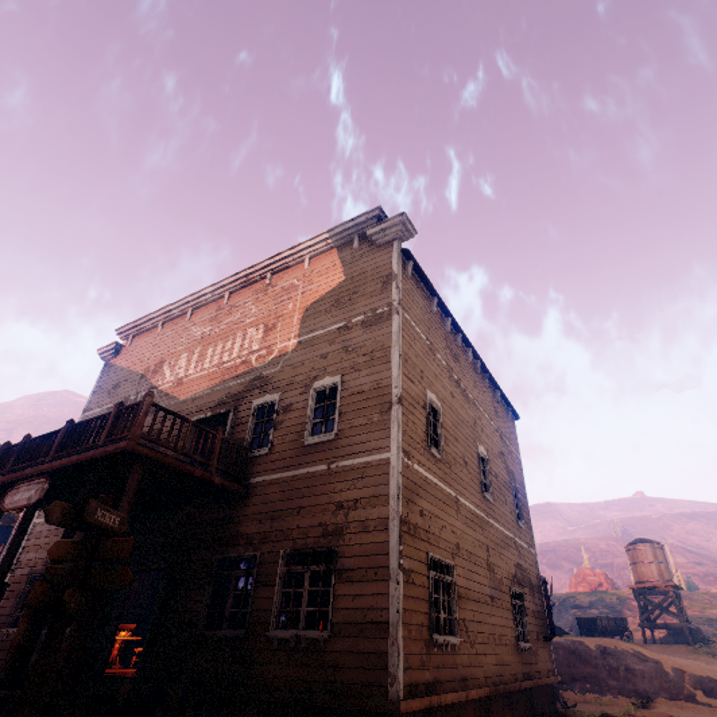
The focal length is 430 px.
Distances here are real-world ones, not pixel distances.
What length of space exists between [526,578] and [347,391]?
1021cm

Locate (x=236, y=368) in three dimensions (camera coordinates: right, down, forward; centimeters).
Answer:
(-372, 32, 1349)

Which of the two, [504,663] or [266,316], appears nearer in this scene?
[504,663]

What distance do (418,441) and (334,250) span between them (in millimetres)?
7063

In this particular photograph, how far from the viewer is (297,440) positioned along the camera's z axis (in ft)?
34.7

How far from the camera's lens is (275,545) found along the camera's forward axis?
9334mm

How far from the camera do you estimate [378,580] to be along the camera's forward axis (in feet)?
25.3

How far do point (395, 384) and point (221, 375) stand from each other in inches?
255

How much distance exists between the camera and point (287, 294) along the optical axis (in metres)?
14.1

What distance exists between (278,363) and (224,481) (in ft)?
12.4

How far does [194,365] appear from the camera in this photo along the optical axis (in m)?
14.9

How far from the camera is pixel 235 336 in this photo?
1450cm

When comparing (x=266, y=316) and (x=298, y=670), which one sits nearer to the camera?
(x=298, y=670)

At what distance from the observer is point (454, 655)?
8.67 meters

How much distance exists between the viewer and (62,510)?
18.3 ft

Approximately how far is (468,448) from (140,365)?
12.6 metres

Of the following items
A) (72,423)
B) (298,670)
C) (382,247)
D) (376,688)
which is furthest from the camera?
(382,247)

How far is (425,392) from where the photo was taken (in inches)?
436

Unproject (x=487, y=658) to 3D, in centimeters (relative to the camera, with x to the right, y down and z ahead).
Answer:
(306, 710, 1004)

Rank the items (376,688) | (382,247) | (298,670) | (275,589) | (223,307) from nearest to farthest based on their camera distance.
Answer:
(376,688) < (298,670) < (275,589) < (382,247) < (223,307)

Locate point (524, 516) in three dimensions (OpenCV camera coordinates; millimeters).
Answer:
(6764, 6427, 17118)

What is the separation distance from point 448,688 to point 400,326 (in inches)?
297
